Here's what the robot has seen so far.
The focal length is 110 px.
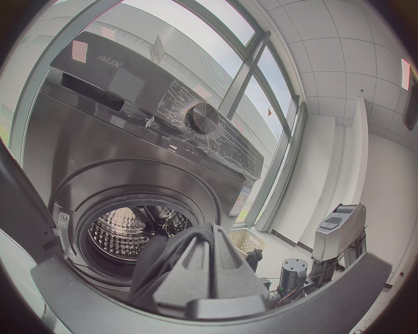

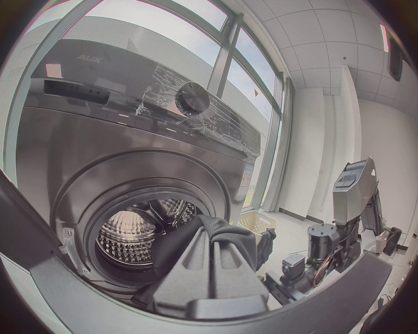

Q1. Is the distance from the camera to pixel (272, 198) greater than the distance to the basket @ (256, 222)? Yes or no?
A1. Yes.

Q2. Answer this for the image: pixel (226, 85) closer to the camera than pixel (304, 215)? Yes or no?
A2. Yes.

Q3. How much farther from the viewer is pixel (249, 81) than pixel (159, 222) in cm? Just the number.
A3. 74.6

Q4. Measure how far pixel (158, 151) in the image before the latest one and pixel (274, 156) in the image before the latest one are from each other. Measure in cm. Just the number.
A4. 212.8

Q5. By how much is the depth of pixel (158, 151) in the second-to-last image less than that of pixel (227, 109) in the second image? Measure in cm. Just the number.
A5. 7.7

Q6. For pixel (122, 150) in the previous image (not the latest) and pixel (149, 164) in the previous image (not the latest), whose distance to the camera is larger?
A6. pixel (149, 164) in the previous image (not the latest)

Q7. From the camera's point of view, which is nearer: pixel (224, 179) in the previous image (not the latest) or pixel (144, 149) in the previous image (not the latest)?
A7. pixel (144, 149) in the previous image (not the latest)

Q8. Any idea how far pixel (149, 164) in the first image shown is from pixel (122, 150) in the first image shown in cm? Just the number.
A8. 4.9

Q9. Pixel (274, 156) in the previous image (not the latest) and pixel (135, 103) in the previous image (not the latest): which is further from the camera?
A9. pixel (274, 156) in the previous image (not the latest)

